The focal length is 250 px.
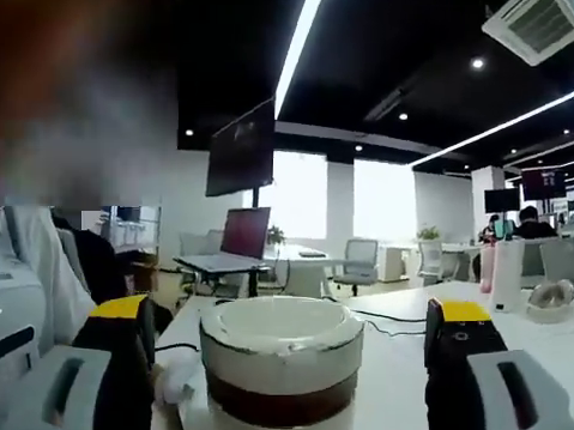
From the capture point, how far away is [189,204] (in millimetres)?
4371

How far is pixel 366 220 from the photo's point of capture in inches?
207.12

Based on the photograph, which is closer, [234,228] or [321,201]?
[234,228]

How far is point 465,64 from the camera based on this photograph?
2040 mm

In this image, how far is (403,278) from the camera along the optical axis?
4403 mm

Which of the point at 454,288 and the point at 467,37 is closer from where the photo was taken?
the point at 454,288

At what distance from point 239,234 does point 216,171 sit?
360 mm

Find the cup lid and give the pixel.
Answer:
[279,335]

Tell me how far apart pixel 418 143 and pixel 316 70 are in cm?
277.7

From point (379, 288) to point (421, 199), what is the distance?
265.3 cm

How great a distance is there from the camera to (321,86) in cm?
319.4

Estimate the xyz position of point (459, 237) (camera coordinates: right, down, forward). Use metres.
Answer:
(4.173, 0.666, 5.116)

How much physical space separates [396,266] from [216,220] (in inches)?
134.60

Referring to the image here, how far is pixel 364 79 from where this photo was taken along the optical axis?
2.868 meters

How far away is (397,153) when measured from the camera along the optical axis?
212.21 inches

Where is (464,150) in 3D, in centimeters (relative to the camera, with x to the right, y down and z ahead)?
(393.9, -132.0, 447.1)

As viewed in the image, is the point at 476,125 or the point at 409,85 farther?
the point at 476,125

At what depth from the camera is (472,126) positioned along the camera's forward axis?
3.436m
